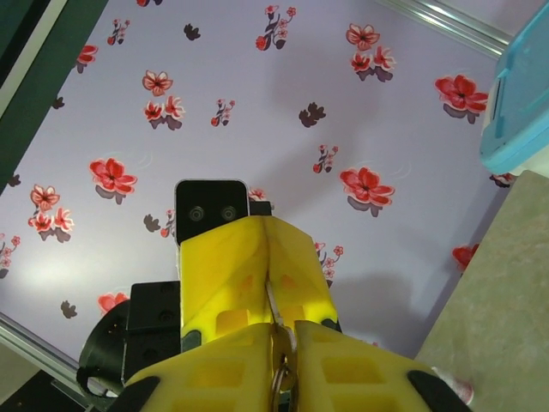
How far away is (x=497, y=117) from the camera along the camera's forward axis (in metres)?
0.333

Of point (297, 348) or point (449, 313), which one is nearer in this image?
point (297, 348)

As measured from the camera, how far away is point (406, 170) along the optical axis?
0.697m

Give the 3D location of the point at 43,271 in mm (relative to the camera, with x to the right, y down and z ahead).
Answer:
(-524, 146, 741)

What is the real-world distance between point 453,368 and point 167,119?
0.709 meters

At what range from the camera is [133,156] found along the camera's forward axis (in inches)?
29.14

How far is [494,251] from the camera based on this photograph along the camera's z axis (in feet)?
1.799

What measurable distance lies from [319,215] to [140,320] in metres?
0.578

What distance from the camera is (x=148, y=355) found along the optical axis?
14.3 cm

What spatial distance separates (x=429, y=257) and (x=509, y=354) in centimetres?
29.1

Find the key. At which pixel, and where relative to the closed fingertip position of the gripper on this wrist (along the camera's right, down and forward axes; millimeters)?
(273, 311), offset (-3, -7, 0)

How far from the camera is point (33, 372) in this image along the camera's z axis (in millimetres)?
767

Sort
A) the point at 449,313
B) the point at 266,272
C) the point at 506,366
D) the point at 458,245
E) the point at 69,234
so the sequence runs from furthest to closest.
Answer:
1. the point at 69,234
2. the point at 458,245
3. the point at 449,313
4. the point at 506,366
5. the point at 266,272

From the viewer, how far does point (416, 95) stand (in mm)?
701

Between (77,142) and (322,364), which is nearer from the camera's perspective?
(322,364)

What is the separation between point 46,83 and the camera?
0.791 metres

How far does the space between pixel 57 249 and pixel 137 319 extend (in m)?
0.734

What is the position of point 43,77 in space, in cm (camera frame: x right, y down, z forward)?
(-56.1, -30.9, 79.3)
